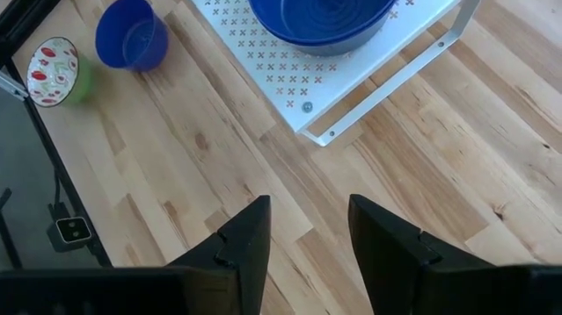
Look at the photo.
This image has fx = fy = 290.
whats closer to the camera the surface at (451, 261) or the surface at (485, 86)
Answer in a sentence.
Answer: Between the surface at (485, 86) and the surface at (451, 261), the nearer to the camera turns out to be the surface at (451, 261).
From where the camera sits, does the surface at (492, 56) lie nearer than the surface at (186, 46)?
Answer: Yes
Report the depth value at the surface at (345, 130). In mm, please. Answer in a sentence.
Answer: The estimated depth of the surface at (345, 130) from the camera is 370 millimetres.
